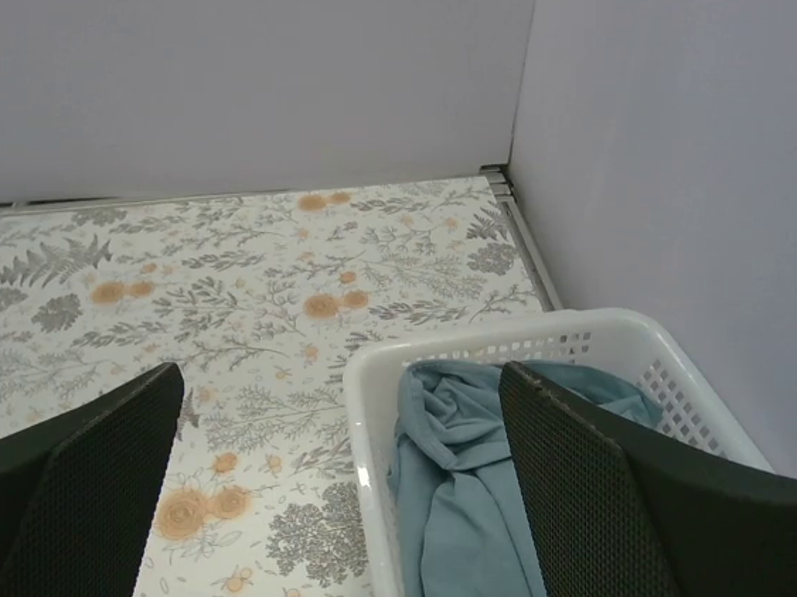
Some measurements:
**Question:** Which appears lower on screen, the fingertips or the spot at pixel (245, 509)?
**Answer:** the spot at pixel (245, 509)

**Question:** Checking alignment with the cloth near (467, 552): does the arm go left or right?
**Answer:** right

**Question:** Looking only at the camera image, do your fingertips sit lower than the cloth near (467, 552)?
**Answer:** no

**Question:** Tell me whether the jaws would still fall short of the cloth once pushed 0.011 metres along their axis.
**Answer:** yes

